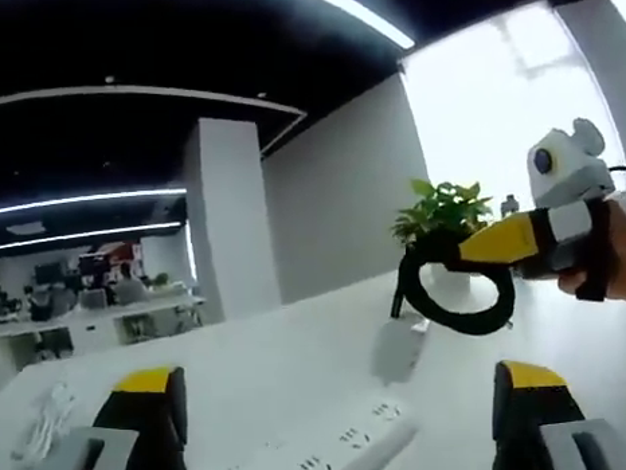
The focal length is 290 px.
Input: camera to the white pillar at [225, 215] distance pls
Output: 289 cm
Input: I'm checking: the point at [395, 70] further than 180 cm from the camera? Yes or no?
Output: yes
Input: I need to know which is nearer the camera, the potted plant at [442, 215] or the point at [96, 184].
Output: the potted plant at [442, 215]
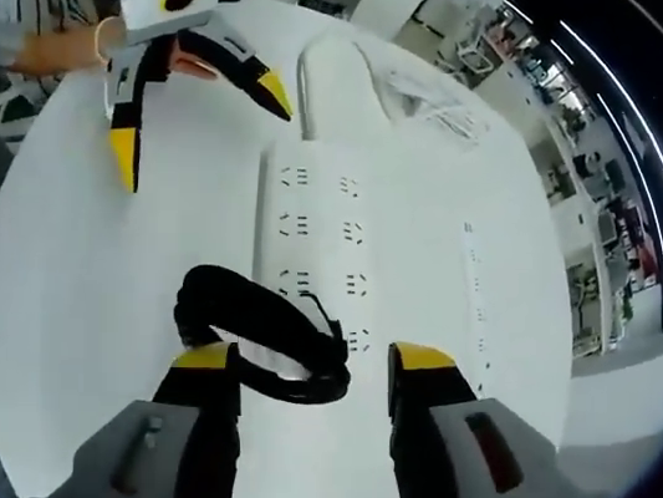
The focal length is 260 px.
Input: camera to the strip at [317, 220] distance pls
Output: 21 cm
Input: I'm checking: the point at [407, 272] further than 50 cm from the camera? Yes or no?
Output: no
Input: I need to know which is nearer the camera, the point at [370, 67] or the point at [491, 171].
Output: the point at [370, 67]
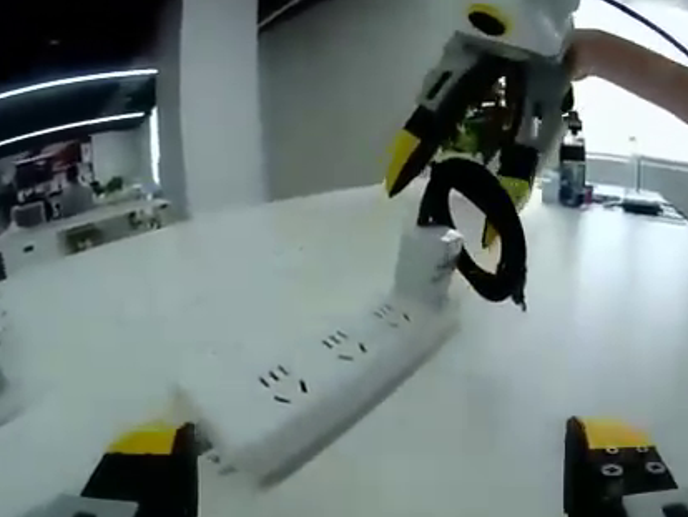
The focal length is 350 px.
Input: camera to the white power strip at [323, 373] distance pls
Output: 17 cm
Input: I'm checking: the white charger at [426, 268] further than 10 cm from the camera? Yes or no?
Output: yes
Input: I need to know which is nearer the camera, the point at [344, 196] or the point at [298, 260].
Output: the point at [298, 260]
